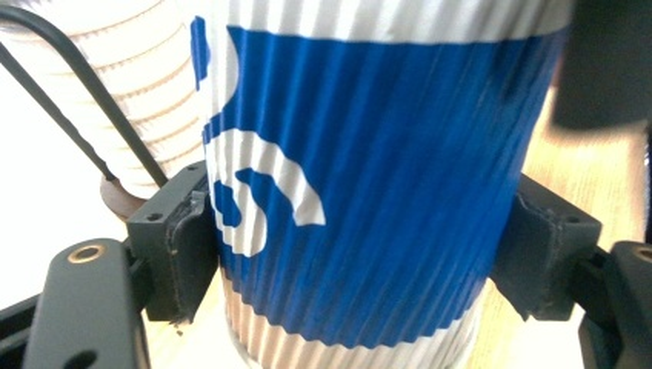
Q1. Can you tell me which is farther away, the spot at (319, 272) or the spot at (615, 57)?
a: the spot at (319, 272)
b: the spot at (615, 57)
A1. a

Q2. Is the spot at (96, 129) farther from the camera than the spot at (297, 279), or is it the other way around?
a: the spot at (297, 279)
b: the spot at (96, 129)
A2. b

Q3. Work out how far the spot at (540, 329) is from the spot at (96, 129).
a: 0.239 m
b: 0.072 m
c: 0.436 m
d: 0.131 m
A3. a

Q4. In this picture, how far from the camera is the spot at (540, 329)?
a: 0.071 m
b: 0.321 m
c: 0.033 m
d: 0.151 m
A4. d

